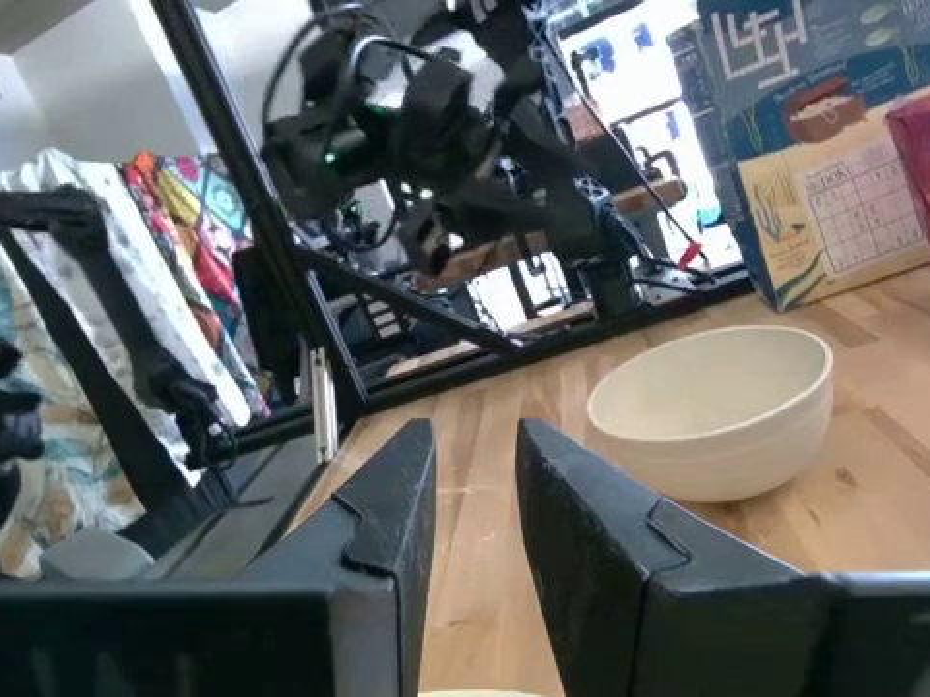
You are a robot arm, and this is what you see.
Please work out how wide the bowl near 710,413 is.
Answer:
I'd put it at 13.8 cm.
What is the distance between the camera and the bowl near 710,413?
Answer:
45.2 cm from the camera.
